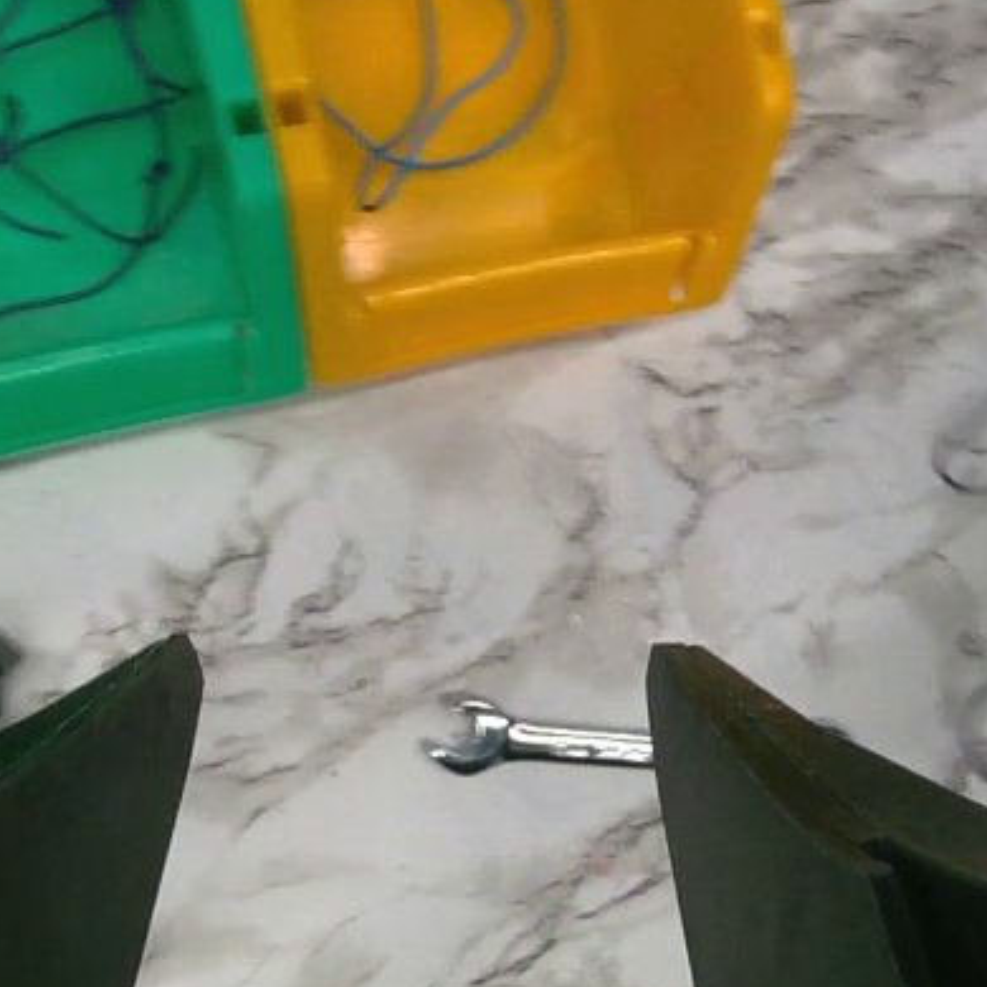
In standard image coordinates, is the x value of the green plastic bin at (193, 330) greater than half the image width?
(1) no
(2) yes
1

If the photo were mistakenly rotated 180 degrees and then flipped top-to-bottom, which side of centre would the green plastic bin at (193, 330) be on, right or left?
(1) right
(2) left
1

